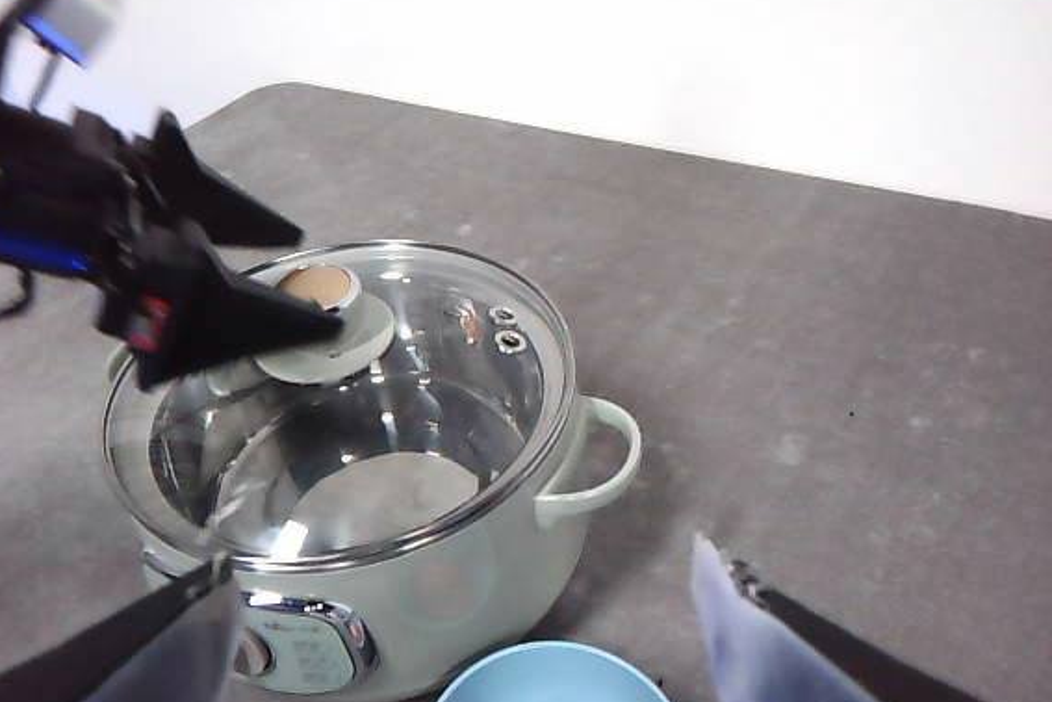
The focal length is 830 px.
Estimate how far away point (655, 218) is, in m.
0.751
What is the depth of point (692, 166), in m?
0.811
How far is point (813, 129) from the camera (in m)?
0.750
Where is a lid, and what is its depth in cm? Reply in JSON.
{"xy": [286, 459], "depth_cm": 52.7}
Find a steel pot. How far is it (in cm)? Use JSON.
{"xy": [381, 478], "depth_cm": 54.3}
